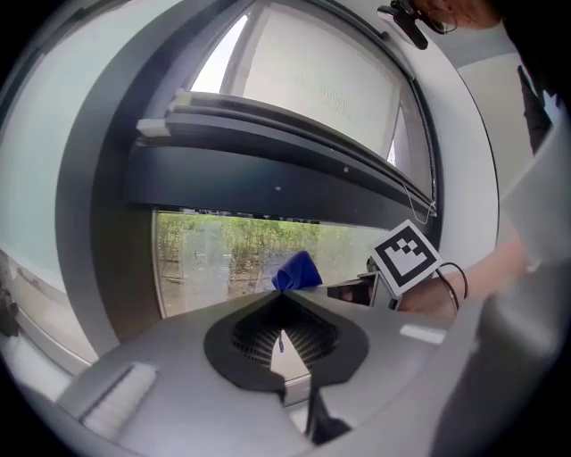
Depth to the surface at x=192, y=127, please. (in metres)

0.098m

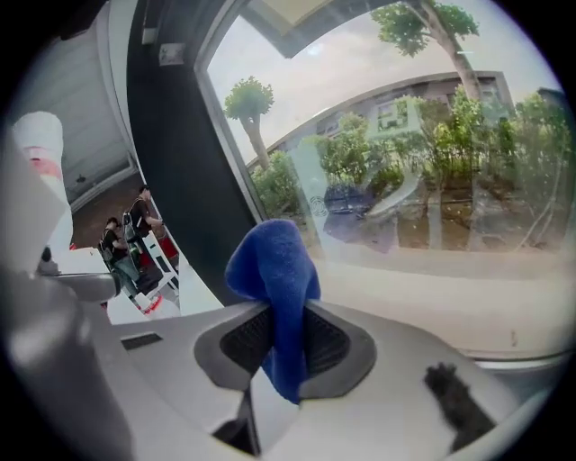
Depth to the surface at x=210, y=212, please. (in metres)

0.194m

